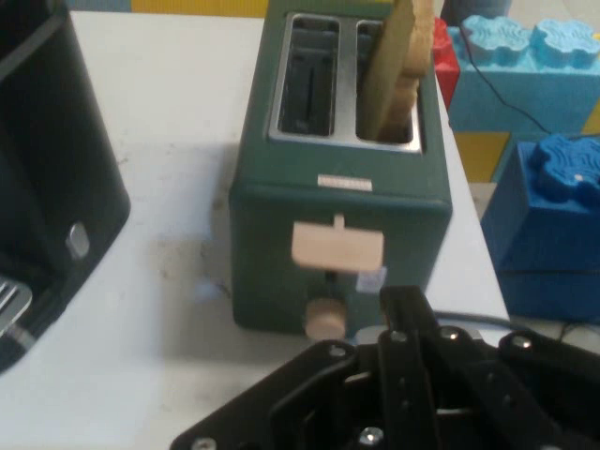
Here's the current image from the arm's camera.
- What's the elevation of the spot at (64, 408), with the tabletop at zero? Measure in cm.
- 0.0 cm
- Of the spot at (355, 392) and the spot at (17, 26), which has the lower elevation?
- the spot at (17, 26)
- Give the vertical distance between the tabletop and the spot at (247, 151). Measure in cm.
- 15.6 cm
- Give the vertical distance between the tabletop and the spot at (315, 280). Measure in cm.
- 8.1 cm
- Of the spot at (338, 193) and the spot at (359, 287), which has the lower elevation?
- the spot at (359, 287)
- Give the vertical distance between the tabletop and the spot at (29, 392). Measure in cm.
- 0.0 cm
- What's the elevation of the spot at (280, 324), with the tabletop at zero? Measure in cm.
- 1.9 cm
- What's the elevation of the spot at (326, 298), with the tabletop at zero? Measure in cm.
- 6.3 cm
